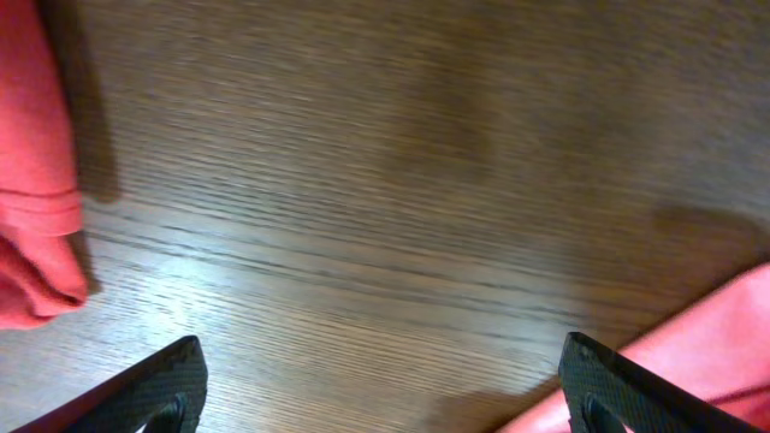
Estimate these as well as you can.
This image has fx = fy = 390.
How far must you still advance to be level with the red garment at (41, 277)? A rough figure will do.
5 centimetres
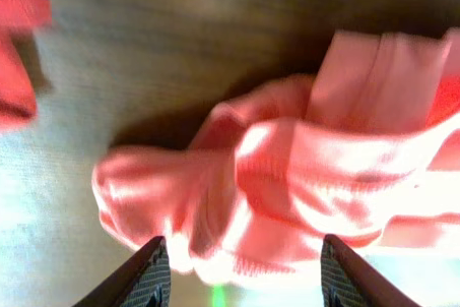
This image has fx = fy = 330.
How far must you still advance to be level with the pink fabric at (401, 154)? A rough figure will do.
2 centimetres
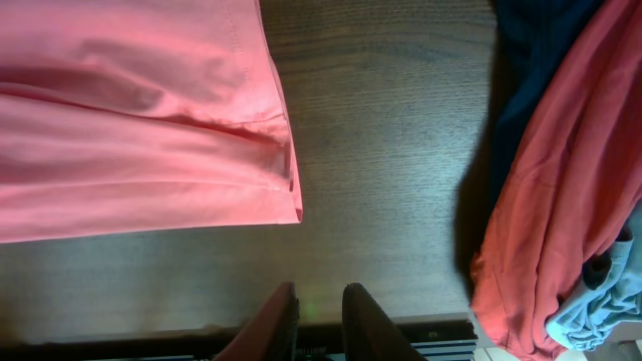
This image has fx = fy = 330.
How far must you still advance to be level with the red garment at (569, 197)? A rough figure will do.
13 centimetres
